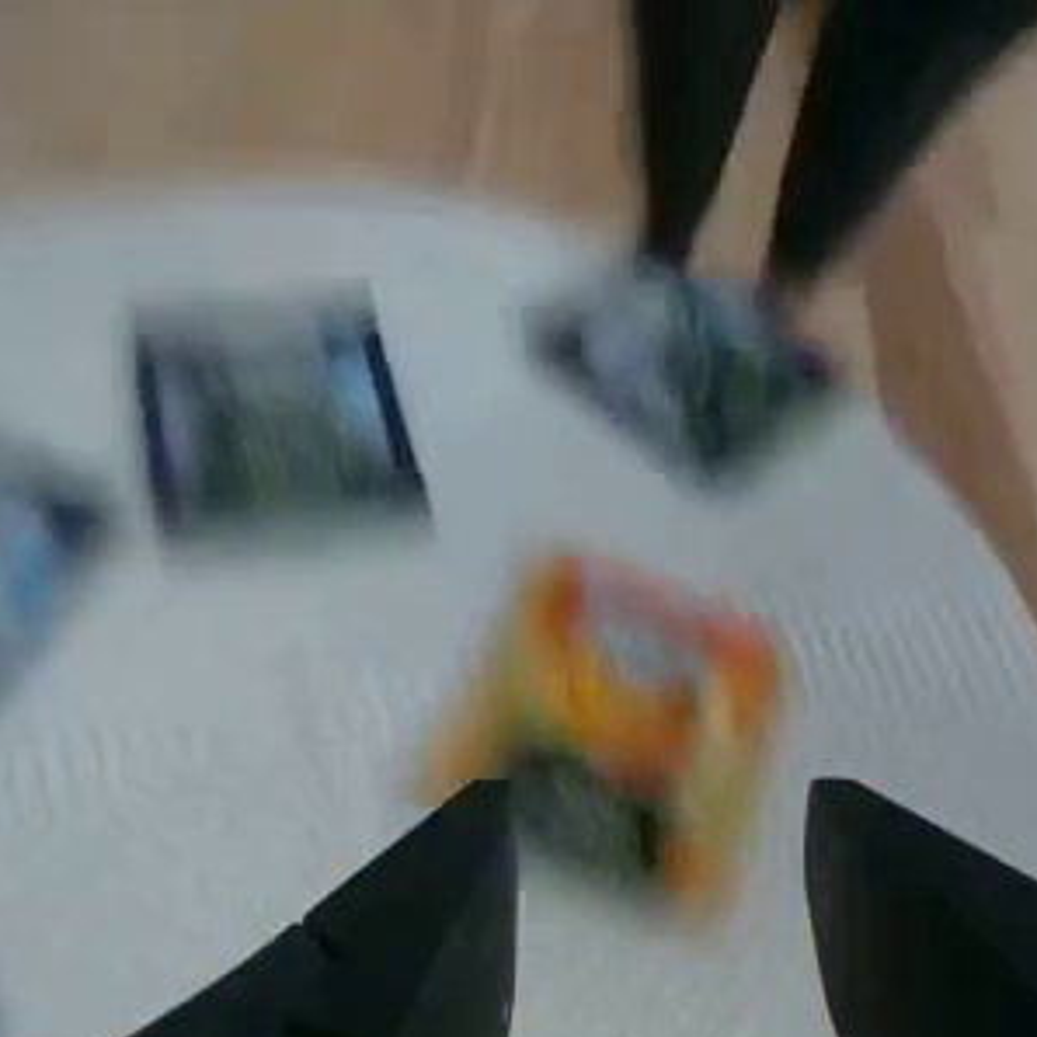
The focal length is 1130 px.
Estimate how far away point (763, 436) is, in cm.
31.1
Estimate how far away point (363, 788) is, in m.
0.234
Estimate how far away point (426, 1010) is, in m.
0.065
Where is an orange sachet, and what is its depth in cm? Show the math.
Position in the image: (624, 711)
Endpoints: (482, 665), (760, 785)
Apparent size = √((760 − 482)² + (785 − 665)²) = 303 px
Actual size ≈ 6.7 cm
Depth = focal length × actual size ÷ apparent size = 1130 × 6.7 ÷ 303 = 25.0 cm
